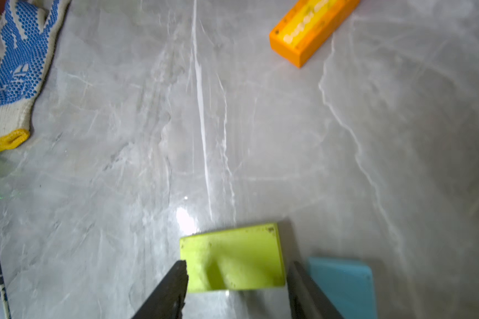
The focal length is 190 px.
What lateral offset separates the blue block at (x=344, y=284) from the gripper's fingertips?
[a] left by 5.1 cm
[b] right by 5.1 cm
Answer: b
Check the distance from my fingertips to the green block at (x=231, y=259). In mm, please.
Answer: 12 mm.
